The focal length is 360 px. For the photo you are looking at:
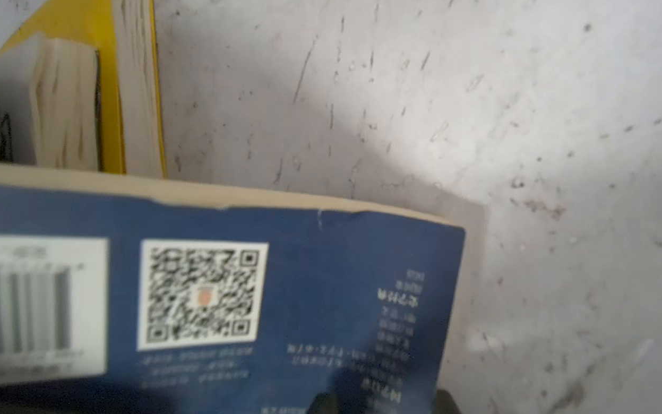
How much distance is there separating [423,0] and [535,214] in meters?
0.066

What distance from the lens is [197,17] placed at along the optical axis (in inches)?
6.06

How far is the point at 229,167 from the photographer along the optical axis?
141mm

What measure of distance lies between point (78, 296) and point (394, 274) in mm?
68

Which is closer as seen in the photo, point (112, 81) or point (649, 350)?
point (649, 350)

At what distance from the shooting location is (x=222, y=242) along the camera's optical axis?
0.278ft

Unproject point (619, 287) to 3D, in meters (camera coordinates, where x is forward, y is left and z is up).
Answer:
(0.074, -0.067, -0.018)

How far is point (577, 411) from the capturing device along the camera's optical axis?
0.077 m

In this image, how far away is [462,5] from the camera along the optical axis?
0.314 ft

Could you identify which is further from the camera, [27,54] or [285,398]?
[27,54]

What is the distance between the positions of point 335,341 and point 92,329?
2.09 inches

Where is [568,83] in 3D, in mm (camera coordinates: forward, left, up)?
(81, -59, 29)

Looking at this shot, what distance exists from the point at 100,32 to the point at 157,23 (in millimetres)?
22

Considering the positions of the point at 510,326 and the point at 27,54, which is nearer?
the point at 510,326

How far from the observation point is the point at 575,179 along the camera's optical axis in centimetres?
7.9

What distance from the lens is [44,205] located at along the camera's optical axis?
75 millimetres

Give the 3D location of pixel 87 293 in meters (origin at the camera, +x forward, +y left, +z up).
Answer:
(0.080, 0.048, -0.016)

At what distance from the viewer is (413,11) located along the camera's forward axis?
103 millimetres

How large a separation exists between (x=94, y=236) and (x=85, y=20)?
0.125 meters

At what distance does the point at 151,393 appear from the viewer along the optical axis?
9.0cm

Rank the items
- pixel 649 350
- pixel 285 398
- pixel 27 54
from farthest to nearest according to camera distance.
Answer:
pixel 27 54
pixel 285 398
pixel 649 350

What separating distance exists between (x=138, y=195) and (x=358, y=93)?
6.6 centimetres

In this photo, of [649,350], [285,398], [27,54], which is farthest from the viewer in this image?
[27,54]
